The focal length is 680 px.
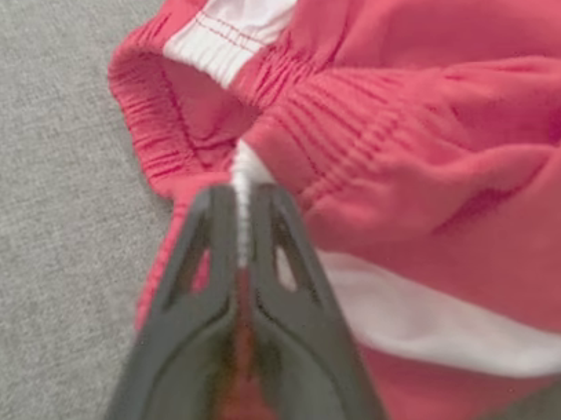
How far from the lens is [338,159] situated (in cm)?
10.8

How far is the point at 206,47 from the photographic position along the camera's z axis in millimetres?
168

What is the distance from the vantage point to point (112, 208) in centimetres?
18.2

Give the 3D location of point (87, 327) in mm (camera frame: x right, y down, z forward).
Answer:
(-46, 28, 161)

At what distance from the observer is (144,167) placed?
0.186 metres

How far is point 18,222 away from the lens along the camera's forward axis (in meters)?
0.175

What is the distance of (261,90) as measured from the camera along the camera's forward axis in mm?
163

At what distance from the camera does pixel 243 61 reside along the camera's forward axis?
16.7cm

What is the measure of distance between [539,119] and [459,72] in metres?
0.016

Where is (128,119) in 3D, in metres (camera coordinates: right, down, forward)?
(-0.043, -0.026, 0.186)

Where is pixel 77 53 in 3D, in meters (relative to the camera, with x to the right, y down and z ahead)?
(-0.068, -0.053, 0.221)

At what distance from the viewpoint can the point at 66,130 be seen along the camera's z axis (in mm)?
198

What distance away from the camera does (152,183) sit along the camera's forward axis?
0.181 meters
